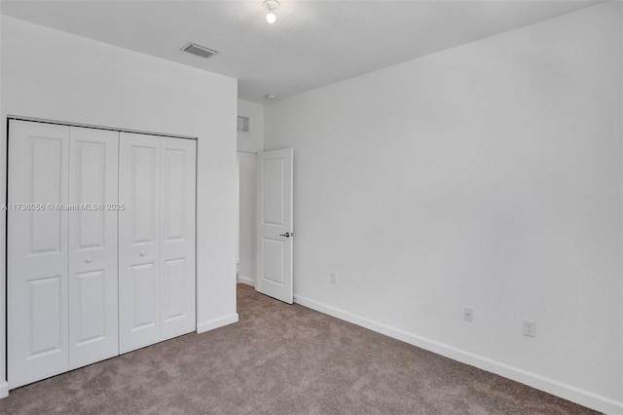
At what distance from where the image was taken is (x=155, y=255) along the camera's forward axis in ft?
10.7

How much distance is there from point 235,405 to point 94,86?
9.07 feet

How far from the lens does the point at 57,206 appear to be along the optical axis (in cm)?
272

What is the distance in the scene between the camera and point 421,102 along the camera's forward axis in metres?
3.24

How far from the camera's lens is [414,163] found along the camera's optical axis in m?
3.30

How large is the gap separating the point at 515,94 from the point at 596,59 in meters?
0.50

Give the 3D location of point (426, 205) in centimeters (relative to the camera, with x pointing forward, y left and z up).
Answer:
(321, -109, 2)

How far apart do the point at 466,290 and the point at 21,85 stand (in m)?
3.89

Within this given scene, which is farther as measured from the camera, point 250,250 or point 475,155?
point 250,250

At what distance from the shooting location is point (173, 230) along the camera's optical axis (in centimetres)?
339

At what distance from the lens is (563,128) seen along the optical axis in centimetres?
246

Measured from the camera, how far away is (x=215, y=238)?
3.66 meters

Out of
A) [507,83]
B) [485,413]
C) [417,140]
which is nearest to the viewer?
[485,413]

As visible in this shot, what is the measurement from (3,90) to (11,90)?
44 millimetres

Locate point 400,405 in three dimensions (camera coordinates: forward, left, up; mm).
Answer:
(2342, -616, -1370)

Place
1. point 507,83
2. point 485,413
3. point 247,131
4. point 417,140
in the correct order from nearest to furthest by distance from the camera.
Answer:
point 485,413
point 507,83
point 417,140
point 247,131

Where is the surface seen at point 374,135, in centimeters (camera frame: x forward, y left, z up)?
(362, -67, 77)

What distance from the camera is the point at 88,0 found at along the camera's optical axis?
7.42ft

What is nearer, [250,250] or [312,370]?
[312,370]

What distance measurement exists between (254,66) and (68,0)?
61.4 inches

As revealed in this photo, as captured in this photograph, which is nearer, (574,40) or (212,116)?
(574,40)

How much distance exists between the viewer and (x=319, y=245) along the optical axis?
167 inches

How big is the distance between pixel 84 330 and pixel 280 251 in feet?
7.62
